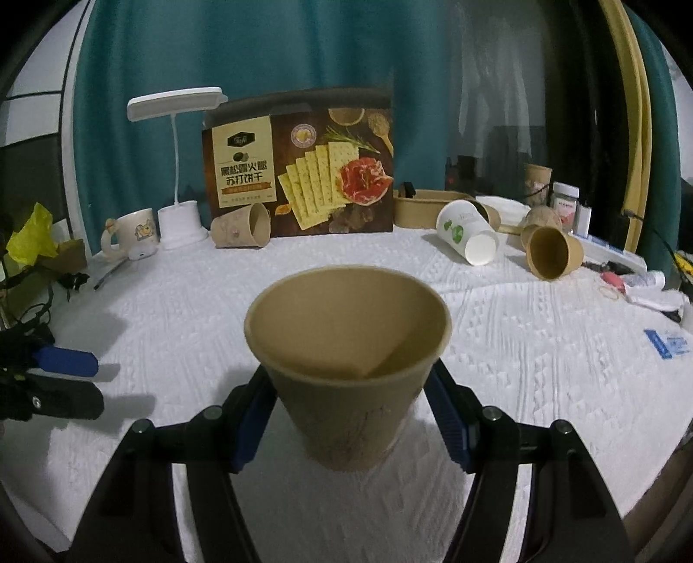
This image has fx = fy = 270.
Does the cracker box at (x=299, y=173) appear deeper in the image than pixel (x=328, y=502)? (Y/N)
Y
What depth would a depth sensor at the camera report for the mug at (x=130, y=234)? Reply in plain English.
Looking through the camera, the mug at (x=130, y=234) is about 15.9 inches away.
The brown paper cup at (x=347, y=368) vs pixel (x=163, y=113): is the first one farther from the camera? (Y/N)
N
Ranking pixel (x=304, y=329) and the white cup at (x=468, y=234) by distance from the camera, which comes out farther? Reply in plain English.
In terms of distance to the camera, between pixel (x=304, y=329) and the white cup at (x=468, y=234) the larger belongs to the white cup at (x=468, y=234).
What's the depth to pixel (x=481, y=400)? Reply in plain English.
Relative to the camera, pixel (x=481, y=400) sits at a depth of 5.8 inches.
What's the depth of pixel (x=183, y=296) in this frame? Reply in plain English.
From the lens, pixel (x=183, y=296) is about 10.9 inches away.
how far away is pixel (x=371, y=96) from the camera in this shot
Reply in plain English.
Along the camera's viewing axis, pixel (x=371, y=96) is 13.8 inches out.
